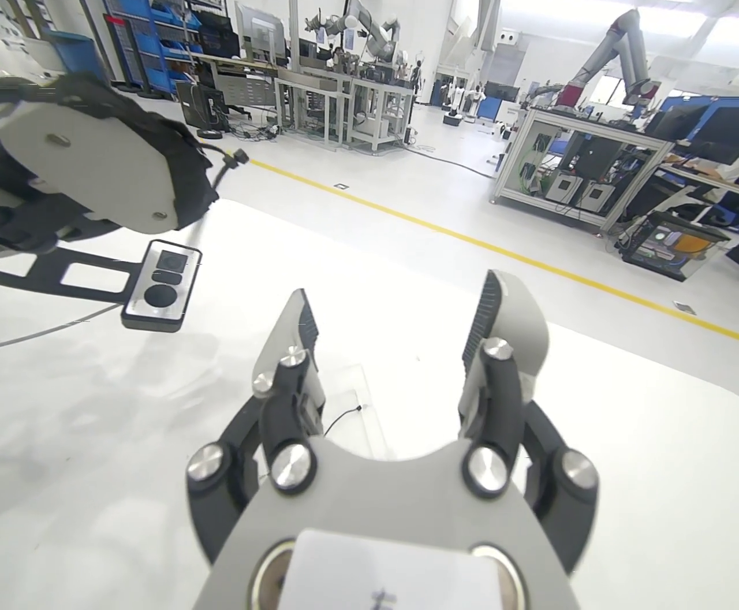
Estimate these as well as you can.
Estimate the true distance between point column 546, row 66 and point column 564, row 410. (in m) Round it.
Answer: 6.3 meters
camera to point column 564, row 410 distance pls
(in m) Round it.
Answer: 0.3 meters
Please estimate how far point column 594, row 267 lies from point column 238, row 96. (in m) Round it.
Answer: 4.4 meters
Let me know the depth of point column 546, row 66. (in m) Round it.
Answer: 4.5 meters
